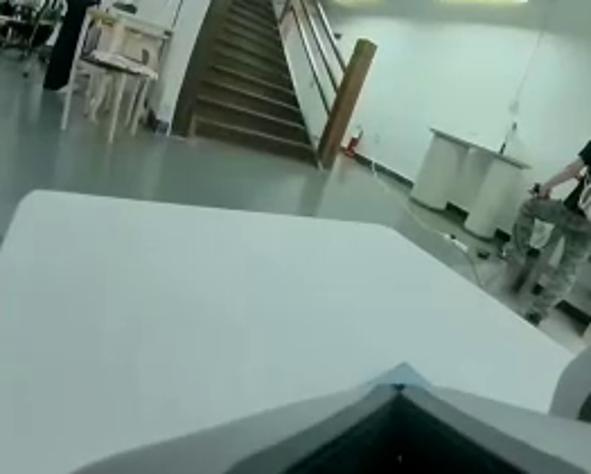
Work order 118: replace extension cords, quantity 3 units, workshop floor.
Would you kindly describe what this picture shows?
A tilted indoor view shows a large plain white surface in front of a room with a staircase, pale walls, some furniture and a person in patterned trousers at the right edge.
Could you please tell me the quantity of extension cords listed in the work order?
The work order lists 3 units.
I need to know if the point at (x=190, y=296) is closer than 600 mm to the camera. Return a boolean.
True
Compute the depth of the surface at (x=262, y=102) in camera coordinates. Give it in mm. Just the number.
3105
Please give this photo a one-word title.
Workspace
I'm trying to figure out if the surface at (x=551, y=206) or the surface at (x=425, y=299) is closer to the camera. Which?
surface at (x=425, y=299)
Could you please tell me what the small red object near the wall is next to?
It is next to the bottom of the staircase, by the wooden post.
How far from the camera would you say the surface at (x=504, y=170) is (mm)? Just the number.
2337
